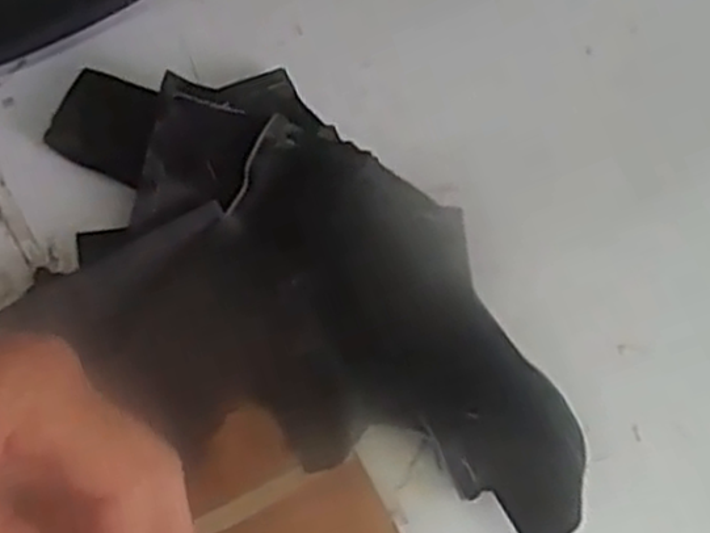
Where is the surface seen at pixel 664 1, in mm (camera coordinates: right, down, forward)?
(169, -152, 583)

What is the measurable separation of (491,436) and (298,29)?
9.95 inches

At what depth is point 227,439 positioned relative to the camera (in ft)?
1.352

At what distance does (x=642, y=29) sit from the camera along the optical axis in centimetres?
57.2

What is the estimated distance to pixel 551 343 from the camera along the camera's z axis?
1.572 ft

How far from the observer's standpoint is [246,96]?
0.487 m

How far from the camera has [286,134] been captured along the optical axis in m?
0.474

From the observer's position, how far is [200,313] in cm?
42.9

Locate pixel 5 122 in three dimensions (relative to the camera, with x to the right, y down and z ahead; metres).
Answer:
(-0.189, -0.077, 0.484)

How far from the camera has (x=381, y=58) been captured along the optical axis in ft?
1.749

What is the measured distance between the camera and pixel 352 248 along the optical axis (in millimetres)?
446

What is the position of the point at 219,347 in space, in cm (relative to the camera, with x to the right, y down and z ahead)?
(-6.3, 3.6, 42.4)

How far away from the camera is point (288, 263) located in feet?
1.444
